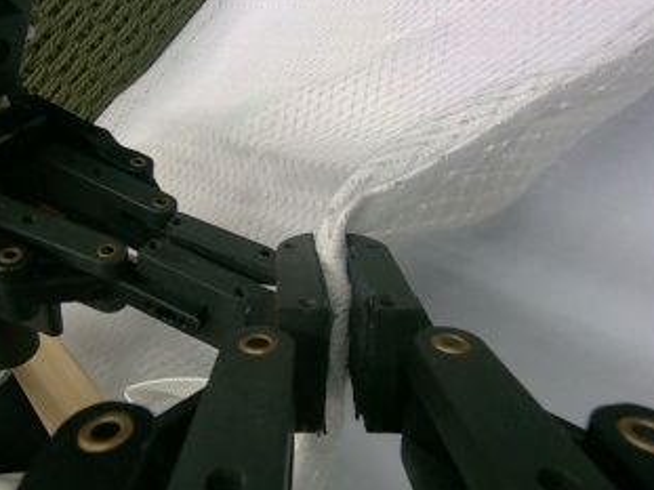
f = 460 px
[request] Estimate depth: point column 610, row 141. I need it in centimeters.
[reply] 18.8 centimeters.
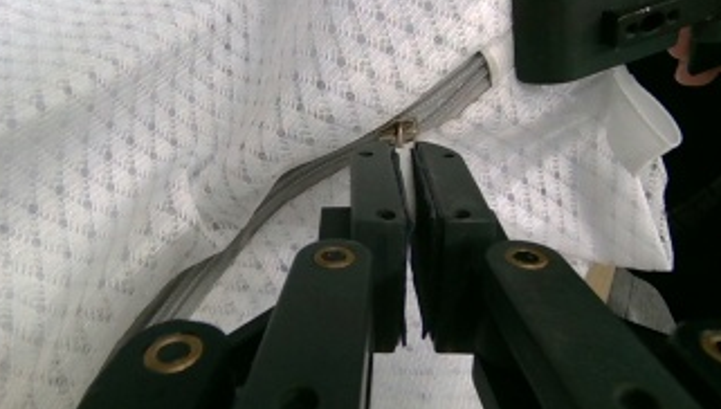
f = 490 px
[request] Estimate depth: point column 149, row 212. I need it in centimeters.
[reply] 12.5 centimeters.
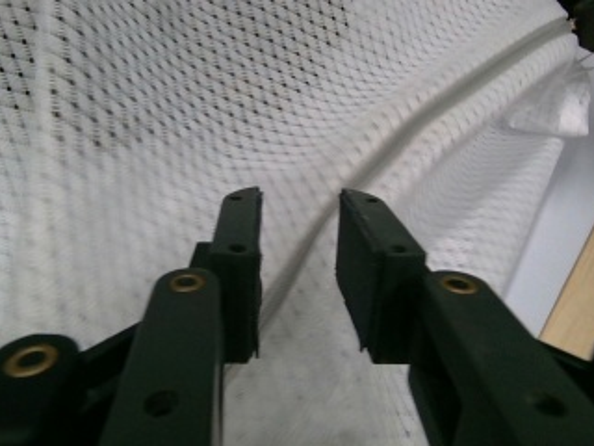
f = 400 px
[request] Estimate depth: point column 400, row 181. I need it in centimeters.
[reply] 19.3 centimeters.
